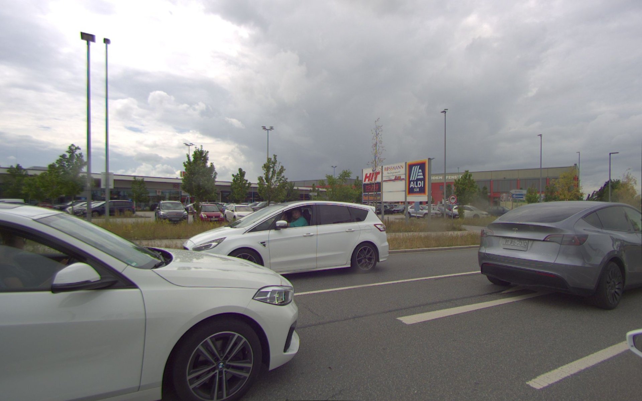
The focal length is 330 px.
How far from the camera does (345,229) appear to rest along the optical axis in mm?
7340

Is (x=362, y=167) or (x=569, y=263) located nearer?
(x=569, y=263)

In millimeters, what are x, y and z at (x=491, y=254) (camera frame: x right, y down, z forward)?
(2875, 847, 5633)

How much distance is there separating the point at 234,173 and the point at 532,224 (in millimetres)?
41772

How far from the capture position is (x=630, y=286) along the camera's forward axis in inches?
245

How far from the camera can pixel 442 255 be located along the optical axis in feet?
33.4

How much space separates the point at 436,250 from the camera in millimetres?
11371

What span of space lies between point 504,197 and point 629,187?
71.3 feet

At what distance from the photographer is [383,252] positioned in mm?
7893

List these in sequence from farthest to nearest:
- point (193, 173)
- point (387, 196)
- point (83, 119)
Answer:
point (387, 196) → point (193, 173) → point (83, 119)

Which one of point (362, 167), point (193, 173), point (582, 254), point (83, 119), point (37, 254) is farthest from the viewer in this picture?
point (362, 167)

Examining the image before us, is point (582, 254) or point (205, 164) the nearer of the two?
point (582, 254)

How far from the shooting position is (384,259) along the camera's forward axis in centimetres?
792

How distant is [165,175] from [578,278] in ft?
235

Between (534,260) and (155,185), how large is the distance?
7508 cm

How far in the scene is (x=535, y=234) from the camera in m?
5.09

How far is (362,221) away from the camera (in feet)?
25.3

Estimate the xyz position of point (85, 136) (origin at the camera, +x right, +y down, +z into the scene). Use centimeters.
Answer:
(-870, -235, 1204)

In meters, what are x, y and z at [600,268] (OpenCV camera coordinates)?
(4.09, 0.93, 4.87)

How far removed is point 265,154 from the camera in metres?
23.5

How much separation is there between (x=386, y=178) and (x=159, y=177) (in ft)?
180

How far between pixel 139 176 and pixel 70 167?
34918mm

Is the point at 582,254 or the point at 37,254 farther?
the point at 582,254
